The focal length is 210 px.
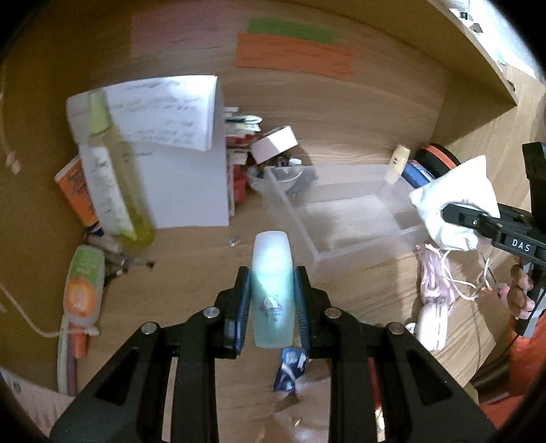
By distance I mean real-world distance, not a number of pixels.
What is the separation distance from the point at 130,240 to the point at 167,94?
20.1 cm

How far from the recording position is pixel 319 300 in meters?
0.085

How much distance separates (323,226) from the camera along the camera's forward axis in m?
0.328

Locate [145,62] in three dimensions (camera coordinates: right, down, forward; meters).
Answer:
(-0.201, -0.250, 0.212)

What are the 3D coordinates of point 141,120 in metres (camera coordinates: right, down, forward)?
(-0.128, -0.098, 0.159)

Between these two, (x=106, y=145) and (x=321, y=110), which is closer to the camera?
(x=106, y=145)

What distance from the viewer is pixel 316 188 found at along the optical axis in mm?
346

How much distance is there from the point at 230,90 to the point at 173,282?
0.301 meters

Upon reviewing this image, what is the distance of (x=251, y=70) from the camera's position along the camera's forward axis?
0.275m

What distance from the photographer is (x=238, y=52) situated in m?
0.249

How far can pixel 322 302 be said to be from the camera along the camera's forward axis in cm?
8.4

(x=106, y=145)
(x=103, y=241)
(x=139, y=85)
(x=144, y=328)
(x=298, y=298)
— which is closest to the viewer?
(x=144, y=328)

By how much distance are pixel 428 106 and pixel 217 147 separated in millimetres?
521

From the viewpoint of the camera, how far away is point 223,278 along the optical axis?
0.245 m

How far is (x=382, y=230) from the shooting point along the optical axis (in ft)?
1.100

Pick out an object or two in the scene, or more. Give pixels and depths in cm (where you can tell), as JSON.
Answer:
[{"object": "clear plastic bin", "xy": [341, 218]}, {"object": "pale teal bottle", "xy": [272, 286], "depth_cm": 10.8}, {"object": "yellow-green bottle", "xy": [113, 191], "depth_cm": 18.8}]

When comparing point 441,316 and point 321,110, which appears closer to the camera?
point 441,316

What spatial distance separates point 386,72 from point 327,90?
15.0cm
